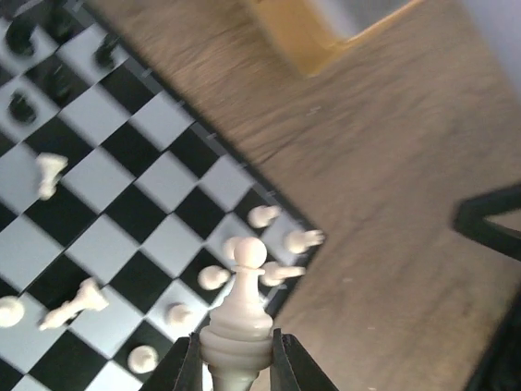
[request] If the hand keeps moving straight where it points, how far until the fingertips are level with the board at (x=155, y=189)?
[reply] 0.164 m.
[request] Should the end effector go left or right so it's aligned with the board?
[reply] Left.
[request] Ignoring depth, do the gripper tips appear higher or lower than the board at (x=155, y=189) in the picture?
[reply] Lower.
